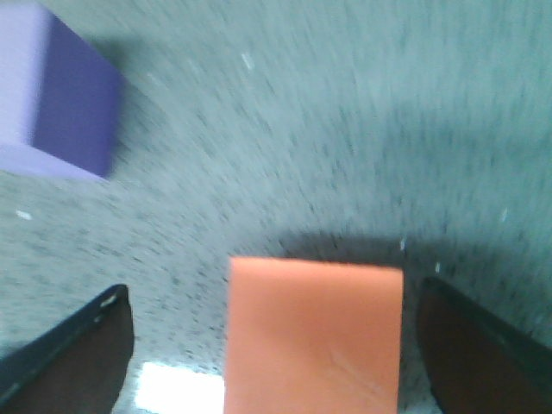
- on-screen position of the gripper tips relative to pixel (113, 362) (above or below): Above.
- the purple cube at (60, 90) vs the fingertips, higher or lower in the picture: Higher.
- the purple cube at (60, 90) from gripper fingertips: 0.146 m.
